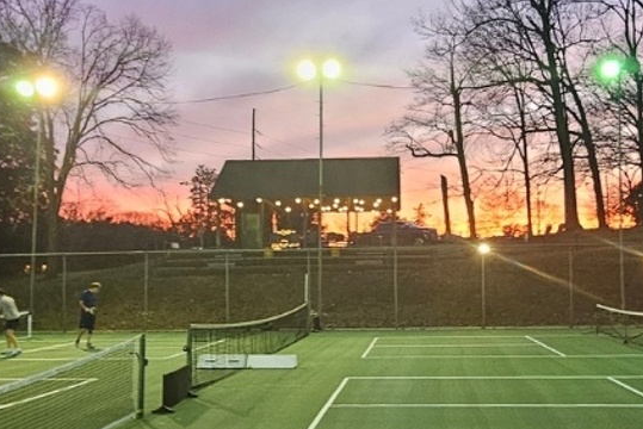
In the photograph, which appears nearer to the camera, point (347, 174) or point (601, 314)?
point (601, 314)

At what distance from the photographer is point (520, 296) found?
31.2 metres

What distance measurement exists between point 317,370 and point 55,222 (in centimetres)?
3015

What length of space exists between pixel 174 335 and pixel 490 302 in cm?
1357

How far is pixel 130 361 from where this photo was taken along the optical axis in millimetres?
16529

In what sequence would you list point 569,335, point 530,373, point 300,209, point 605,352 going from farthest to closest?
point 300,209
point 569,335
point 605,352
point 530,373

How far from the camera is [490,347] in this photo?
21.0m

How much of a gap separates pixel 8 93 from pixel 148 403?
37.4 m

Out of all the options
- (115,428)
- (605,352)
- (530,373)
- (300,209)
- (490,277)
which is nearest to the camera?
(115,428)

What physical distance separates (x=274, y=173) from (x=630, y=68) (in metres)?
33.9

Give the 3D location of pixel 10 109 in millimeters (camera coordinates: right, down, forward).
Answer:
(-18191, -5987, 44456)

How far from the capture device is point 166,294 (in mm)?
34545

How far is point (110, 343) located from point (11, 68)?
2529cm

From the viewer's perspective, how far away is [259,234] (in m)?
44.6

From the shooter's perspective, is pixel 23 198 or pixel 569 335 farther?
pixel 23 198

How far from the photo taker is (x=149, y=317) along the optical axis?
33.1 m

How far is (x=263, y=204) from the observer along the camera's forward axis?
47.8 m

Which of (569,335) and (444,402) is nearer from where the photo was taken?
(444,402)

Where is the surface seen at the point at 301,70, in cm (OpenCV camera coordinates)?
(-60, -453, 2399)

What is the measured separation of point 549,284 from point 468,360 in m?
15.6

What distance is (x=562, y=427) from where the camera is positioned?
9.12 m

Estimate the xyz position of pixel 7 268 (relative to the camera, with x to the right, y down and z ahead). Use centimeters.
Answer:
(-1794, 327, 4241)

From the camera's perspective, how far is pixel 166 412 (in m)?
10.7
